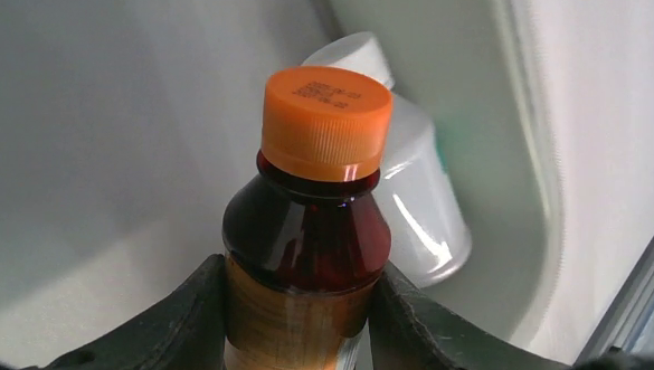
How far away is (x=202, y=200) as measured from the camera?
0.562 ft

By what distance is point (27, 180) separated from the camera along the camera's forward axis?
132mm

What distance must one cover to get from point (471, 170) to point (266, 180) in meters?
0.11

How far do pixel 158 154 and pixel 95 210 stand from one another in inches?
1.05

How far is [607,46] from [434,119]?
30.5cm

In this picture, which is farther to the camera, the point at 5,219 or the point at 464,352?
the point at 5,219

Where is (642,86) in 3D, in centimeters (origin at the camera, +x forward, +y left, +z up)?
(48.8, -30.9, 9.6)

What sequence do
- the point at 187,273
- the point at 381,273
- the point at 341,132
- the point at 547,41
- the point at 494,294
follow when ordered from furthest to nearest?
1. the point at 547,41
2. the point at 494,294
3. the point at 187,273
4. the point at 381,273
5. the point at 341,132

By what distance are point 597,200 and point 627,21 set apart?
0.16 metres

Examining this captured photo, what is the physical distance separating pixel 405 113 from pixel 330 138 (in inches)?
3.39

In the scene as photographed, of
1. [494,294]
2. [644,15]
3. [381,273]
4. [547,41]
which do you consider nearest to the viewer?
[381,273]

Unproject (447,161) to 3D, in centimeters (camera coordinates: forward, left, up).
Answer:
(20.1, -4.9, 0.9)

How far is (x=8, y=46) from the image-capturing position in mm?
125

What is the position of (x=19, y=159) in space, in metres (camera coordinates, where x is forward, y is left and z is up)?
(0.130, 0.085, 0.007)

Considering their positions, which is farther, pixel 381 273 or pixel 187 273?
pixel 187 273

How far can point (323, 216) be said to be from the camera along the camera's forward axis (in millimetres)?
109

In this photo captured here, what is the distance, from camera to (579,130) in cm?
39.8

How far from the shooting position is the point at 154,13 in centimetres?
15.0

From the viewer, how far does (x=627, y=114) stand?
0.47 meters

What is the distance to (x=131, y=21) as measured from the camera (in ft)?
0.48

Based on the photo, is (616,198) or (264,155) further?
(616,198)

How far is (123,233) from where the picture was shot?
6.01 inches

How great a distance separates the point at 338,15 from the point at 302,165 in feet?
0.35
